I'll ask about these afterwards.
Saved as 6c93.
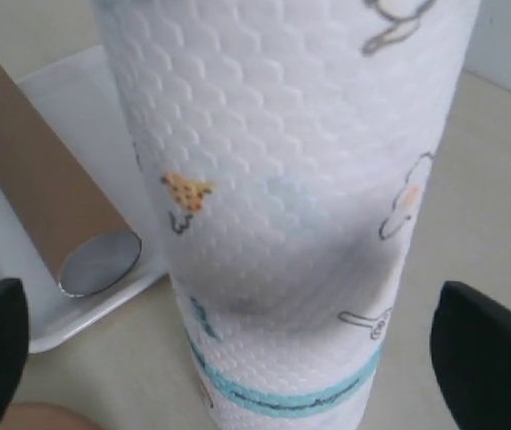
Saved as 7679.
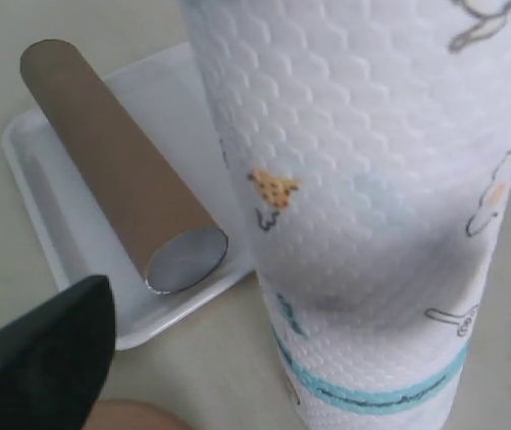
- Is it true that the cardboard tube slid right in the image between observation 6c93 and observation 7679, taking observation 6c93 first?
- Yes.
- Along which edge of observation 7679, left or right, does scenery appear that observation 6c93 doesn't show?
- Left.
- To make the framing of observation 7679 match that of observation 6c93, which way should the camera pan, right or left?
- Right.
